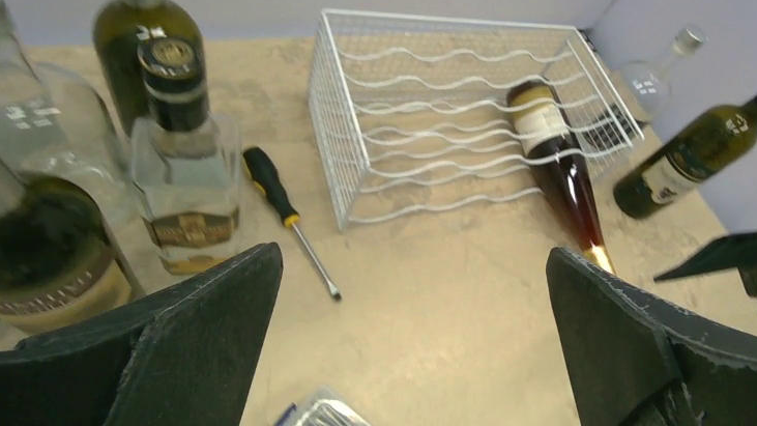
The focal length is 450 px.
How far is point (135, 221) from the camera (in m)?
0.448
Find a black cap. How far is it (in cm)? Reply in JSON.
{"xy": [172, 65], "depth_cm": 23.0}
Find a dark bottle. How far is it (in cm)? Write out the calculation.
Location: (541, 120)
Edges: (541, 188), (587, 169)
Span in pixels = sqrt((587 - 541)^2 + (188 - 169)^2) = 50 px
True span: about 6.7 cm
Depth = focal length * true span / span in pixels = 450 * 6.7 / 50 = 60.3 cm
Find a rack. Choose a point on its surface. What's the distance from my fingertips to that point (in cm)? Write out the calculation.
Where the fingertips would meet: at (413, 253), depth: about 14.8 cm
Rack: at (415, 74), depth: about 69.7 cm
Forward = object depth - fingertip depth = 69.7 - 14.8 = 54.9 cm
Right of the fingertips: about -2.4 cm
Down from the fingertips: about -18.8 cm
Total distance = sqrt(forward^2 + right^2 + down^2) = sqrt(54.9^2 + (-2.4)^2 + (-18.8)^2) = 58.1 cm
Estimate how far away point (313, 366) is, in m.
0.434
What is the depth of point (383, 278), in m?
0.507
